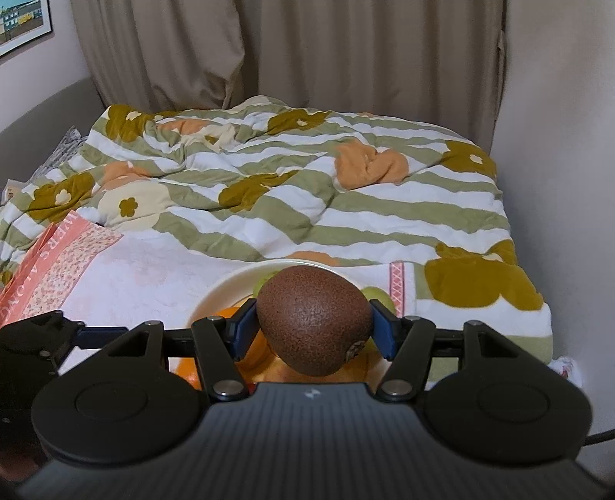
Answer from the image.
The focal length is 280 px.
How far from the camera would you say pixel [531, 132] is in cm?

Approximately 67.6 centimeters

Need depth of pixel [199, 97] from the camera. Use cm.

Approximately 122.9 centimeters

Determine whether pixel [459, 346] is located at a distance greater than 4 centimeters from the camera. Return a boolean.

True

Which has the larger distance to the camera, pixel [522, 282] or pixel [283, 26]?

Pixel [283, 26]

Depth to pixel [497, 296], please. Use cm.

Approximately 37.6 centimeters

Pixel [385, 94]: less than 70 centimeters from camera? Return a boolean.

False

